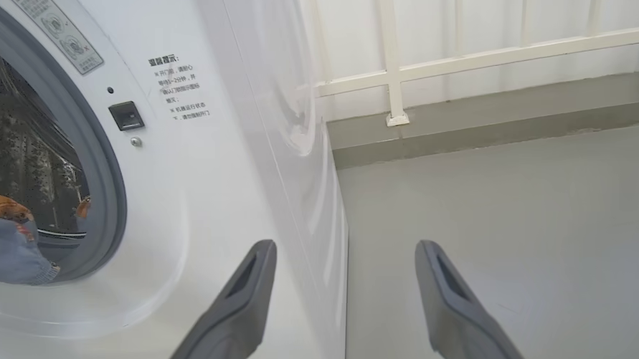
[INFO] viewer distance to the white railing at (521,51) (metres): 0.961
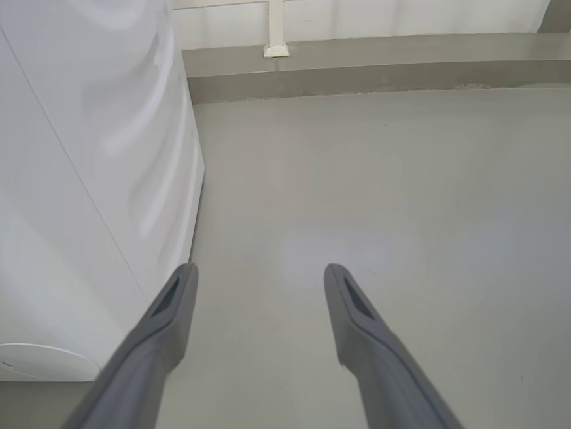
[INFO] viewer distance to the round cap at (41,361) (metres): 0.277
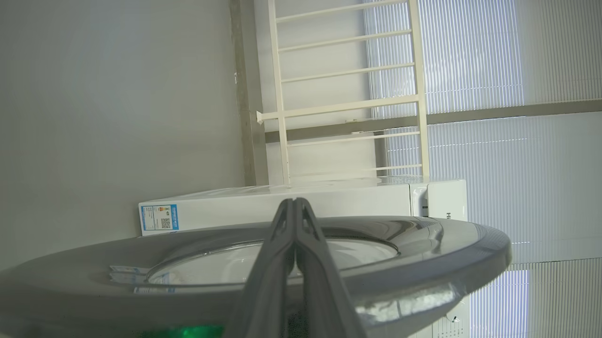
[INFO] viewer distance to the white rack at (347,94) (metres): 1.161
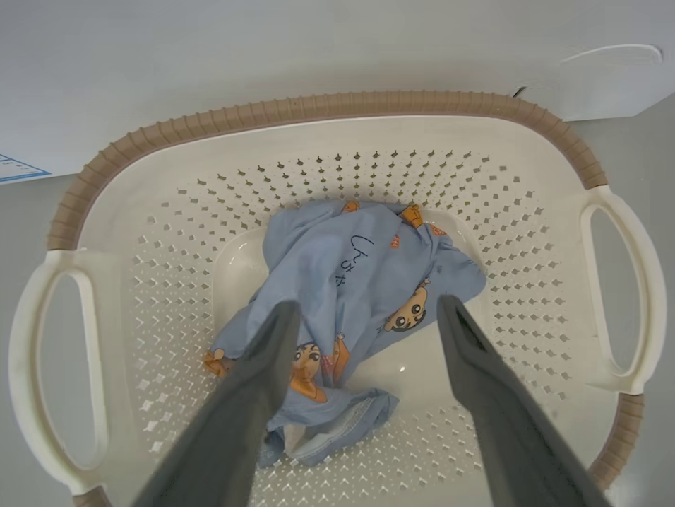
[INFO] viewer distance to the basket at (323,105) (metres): 0.183
